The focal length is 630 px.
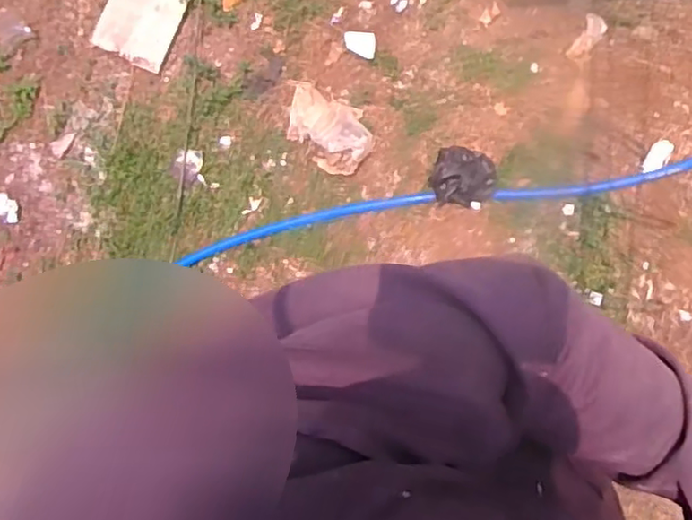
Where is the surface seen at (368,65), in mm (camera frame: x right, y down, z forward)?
(56, -477, 1545)

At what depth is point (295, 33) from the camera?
5.200 feet

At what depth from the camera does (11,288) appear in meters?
1.751

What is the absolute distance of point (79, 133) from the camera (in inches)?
66.55

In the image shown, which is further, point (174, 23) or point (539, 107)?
point (174, 23)

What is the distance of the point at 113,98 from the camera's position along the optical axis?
168.2 cm

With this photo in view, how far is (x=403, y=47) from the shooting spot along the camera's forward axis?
5.075 ft

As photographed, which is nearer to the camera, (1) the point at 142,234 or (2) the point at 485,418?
(2) the point at 485,418

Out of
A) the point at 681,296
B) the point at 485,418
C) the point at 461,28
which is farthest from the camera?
the point at 461,28

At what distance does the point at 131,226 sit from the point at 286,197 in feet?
1.354

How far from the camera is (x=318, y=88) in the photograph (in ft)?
5.052

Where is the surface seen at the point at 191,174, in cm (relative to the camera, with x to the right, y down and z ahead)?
(-39.3, -21.7, 160.1)

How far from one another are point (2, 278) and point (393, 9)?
126.1cm

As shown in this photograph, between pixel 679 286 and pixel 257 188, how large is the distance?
1006mm

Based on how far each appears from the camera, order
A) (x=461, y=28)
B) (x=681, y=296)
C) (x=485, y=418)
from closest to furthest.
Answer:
(x=485, y=418) < (x=681, y=296) < (x=461, y=28)

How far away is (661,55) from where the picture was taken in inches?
57.06

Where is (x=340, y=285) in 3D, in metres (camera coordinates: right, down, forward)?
(-0.003, 0.013, 0.320)

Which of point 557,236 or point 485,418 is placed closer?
point 485,418

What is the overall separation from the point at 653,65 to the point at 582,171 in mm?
292

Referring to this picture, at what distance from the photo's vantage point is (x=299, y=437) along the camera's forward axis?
20.9cm

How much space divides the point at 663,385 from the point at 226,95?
1447 mm

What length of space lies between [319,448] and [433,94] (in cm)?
140.5

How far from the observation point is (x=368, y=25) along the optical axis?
156.3cm
